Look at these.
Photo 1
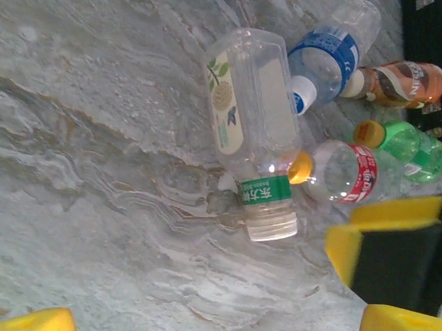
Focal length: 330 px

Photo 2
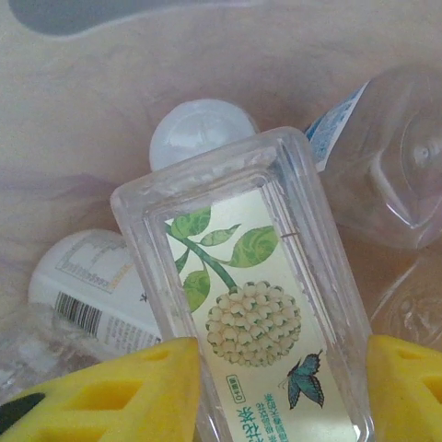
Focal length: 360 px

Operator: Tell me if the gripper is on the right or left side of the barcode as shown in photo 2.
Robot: right
